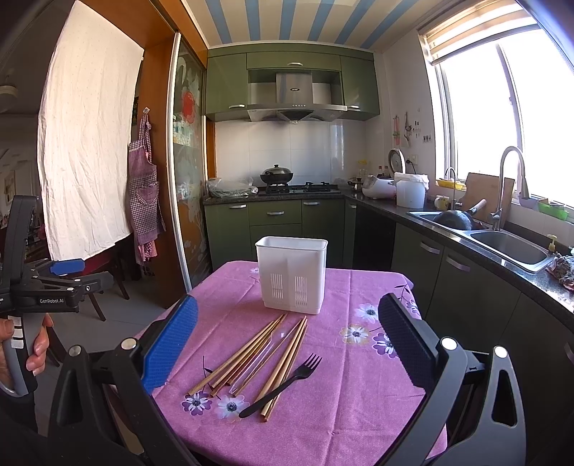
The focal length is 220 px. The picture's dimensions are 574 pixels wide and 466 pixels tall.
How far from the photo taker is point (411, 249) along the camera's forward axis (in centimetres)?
95.4

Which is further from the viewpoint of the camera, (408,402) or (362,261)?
(362,261)

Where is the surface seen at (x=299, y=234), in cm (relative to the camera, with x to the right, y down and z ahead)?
(12.6, -1.8, 202.0)

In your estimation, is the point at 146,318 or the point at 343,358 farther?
the point at 146,318

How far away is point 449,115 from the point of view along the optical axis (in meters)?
1.156

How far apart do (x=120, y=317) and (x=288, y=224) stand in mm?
1738

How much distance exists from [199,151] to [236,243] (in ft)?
3.078

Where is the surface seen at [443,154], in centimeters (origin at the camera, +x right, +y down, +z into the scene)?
(121.5, -62.9, 129.0)

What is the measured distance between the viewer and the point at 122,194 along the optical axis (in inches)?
44.18

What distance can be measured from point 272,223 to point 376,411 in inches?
71.18

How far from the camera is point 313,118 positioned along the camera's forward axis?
85.61 inches

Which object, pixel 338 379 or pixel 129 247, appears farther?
pixel 129 247

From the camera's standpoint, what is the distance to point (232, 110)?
180.2 centimetres

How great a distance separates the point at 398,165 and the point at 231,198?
1.446m

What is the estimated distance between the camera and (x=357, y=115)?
201.9 cm

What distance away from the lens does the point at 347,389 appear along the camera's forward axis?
27.0cm

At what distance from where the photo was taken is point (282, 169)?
204.6 cm

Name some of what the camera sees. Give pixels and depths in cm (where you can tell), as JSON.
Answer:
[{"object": "holder", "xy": [291, 274], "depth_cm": 44.9}, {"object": "fork", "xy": [283, 385], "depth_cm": 28.7}, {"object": "clear spoon", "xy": [262, 354]}]
